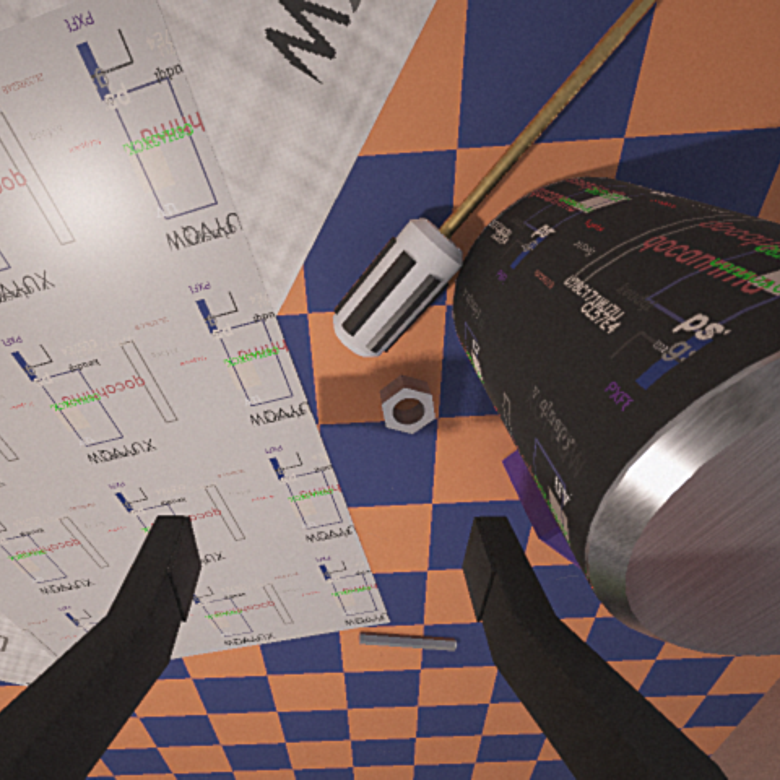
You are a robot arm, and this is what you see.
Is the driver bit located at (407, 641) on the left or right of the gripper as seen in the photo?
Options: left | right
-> right
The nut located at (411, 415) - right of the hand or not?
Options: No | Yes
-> Yes
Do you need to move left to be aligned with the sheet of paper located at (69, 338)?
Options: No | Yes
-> Yes
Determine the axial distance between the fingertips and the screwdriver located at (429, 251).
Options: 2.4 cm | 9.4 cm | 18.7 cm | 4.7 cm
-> 4.7 cm
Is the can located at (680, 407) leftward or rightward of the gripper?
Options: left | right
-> right
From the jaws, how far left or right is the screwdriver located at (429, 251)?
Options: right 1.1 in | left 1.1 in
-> right 1.1 in
